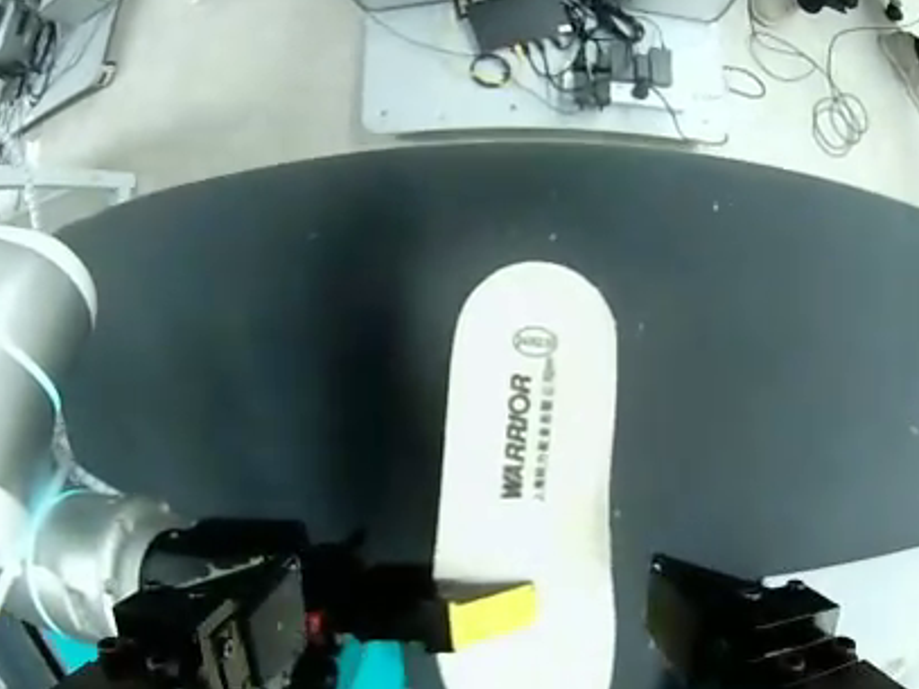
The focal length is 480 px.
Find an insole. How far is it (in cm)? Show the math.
Pixel: (527, 457)
Endpoints: (439, 508), (608, 510)
Apparent size = sqrt((608 - 439)**2 + (510 - 508)**2) = 169 px
True size ~ 7.0 cm
Depth = focal length * true size / apparent size = 480 * 7.0 / 169 = 19.9 cm
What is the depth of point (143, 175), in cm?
104.2
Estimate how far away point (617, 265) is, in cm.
31.5
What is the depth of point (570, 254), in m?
0.317
